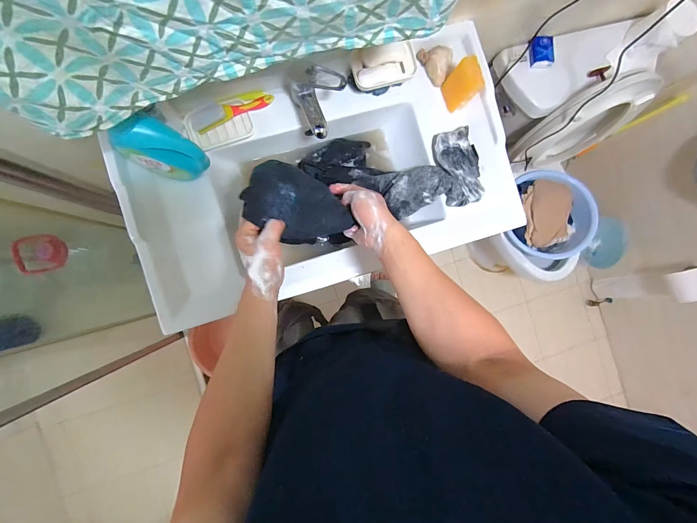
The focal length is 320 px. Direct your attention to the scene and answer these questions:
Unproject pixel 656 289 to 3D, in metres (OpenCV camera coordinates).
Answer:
(1.297, 0.116, 1.348)

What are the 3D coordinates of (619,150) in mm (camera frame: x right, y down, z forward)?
(1064, -436, 1256)

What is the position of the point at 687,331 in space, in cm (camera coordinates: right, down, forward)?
(138.9, 28.7, 130.9)

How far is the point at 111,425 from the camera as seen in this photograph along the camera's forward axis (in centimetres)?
147.9

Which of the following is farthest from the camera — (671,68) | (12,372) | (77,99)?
(12,372)

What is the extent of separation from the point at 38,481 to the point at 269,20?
6.209 feet

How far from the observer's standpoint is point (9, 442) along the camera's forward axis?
3.930ft

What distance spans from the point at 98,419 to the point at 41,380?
288mm

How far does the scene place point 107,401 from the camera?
1.46 meters

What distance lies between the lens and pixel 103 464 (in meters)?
1.45

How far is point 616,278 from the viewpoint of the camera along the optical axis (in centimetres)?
149.2

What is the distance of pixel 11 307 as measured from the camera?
1175mm

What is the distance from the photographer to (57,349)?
1.36 m

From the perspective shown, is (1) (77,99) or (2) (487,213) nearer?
(1) (77,99)

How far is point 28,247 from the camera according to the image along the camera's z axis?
3.013ft

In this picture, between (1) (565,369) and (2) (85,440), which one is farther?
(1) (565,369)

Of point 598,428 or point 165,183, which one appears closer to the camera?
point 598,428

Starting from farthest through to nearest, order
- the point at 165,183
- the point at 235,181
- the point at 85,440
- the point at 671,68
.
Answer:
the point at 85,440
the point at 671,68
the point at 235,181
the point at 165,183

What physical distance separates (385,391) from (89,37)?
17.77 inches

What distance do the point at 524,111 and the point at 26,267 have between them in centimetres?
151.7

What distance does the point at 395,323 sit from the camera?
1.635 ft

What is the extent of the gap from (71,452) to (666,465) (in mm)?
1935

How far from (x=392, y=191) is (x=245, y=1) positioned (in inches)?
18.45
